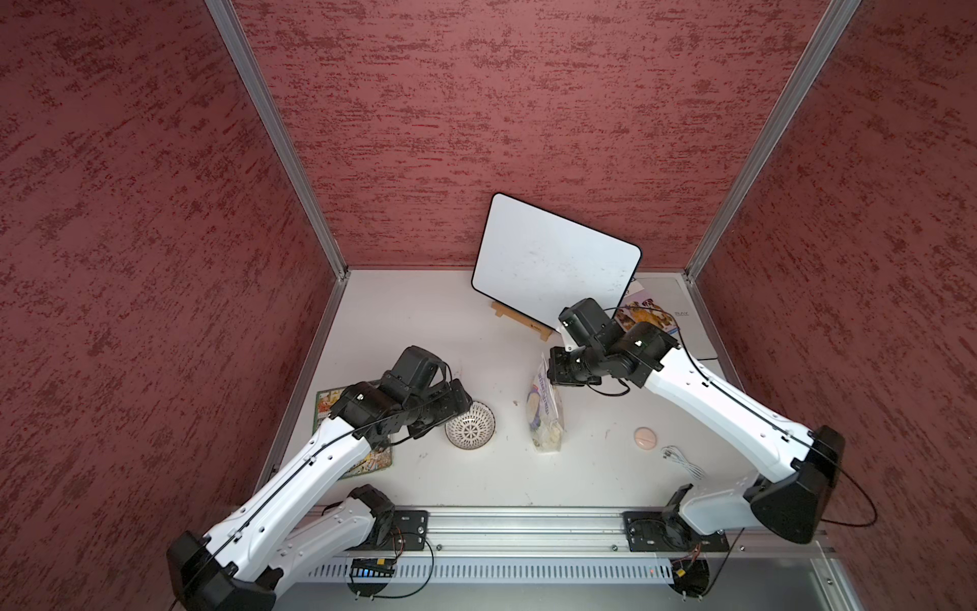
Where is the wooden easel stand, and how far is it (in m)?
(501, 310), 1.073 m
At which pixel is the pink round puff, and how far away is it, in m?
(645, 438), 0.865 m
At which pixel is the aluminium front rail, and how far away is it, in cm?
(488, 524), 77.4 cm
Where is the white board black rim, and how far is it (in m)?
(540, 263), 0.977 m
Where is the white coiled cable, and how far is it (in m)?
(673, 453), 0.843 m
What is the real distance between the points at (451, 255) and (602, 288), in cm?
54.3
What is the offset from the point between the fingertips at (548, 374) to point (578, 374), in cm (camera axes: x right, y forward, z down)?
3.5, -12.1, -2.3
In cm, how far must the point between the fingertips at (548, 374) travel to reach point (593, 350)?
18.4
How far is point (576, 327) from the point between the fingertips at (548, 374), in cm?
20.6
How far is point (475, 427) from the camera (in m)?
0.878
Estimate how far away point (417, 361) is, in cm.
56.2
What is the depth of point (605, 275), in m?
0.908
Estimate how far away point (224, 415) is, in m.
0.747
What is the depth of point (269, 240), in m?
0.896
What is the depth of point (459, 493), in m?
0.806
